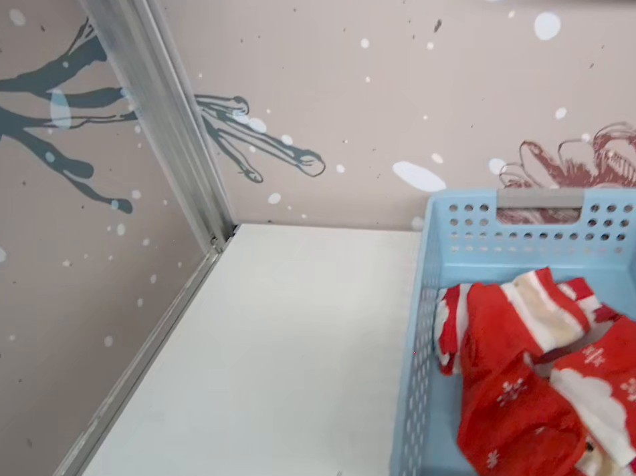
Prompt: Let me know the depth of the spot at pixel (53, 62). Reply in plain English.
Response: Measured from the camera, the spot at pixel (53, 62) is 44.6 cm away.

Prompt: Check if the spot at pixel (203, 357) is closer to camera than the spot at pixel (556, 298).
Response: No

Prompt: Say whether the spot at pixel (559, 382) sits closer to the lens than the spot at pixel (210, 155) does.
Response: Yes

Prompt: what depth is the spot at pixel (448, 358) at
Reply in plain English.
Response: The camera is separated from the spot at pixel (448, 358) by 36.4 cm.

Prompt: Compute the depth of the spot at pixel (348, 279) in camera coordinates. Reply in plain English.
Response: The distance from the camera to the spot at pixel (348, 279) comes out to 48.4 cm.

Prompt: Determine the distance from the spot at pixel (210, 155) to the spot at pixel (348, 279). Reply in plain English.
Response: Measured point to point, the spot at pixel (210, 155) and the spot at pixel (348, 279) are 23.2 cm apart.

